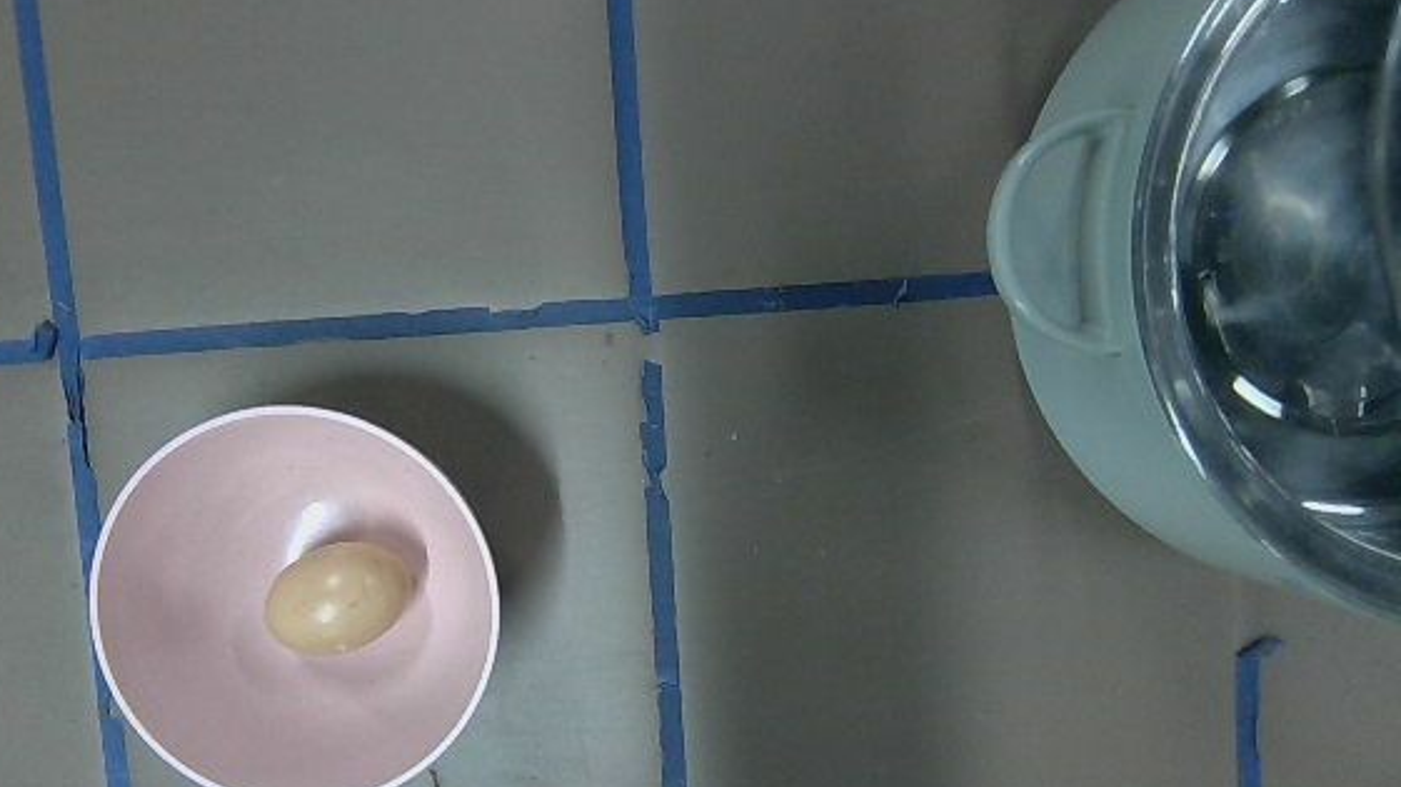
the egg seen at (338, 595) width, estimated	5.2 centimetres
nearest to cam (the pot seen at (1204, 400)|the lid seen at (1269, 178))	The pot
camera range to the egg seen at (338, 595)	44.7 centimetres
